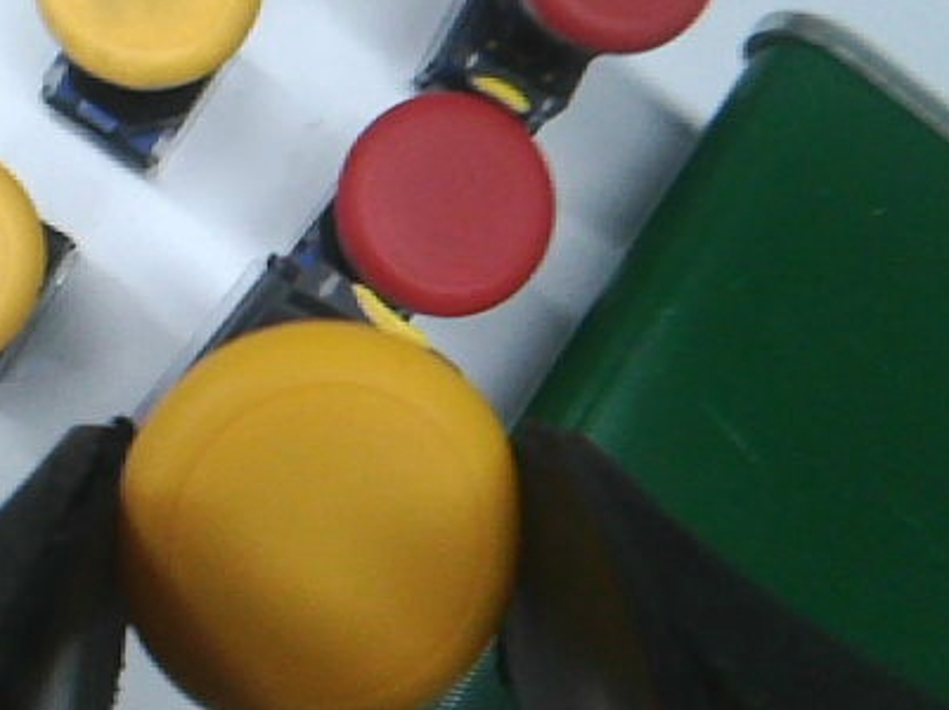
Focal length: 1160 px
Planning a pinch grasp: is the red button seen at (443, 197) narrower than the 2cm finger gap?
A. No
B. Yes
Answer: A.
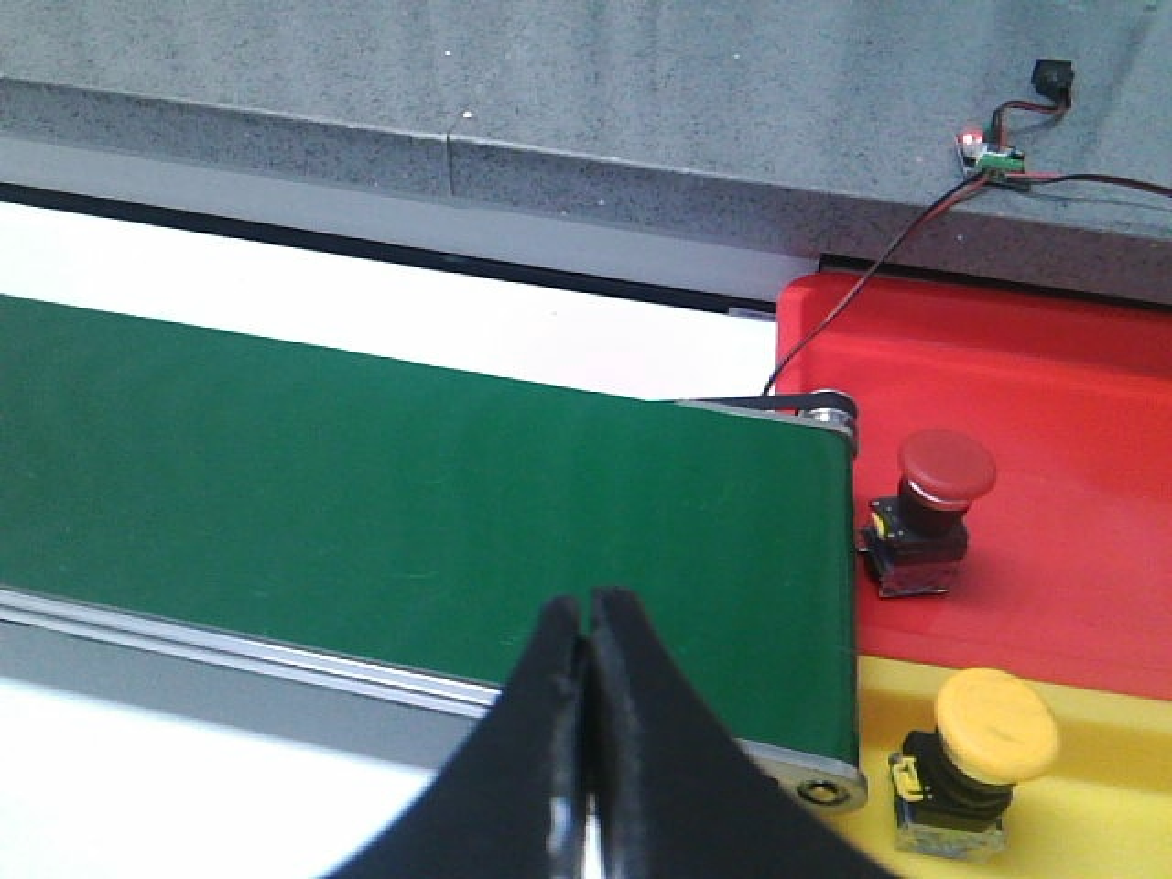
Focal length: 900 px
Planning a pinch grasp: is the yellow button seen at (998, 731) narrower than the 5.4cm finger gap?
A. Yes
B. No
Answer: A.
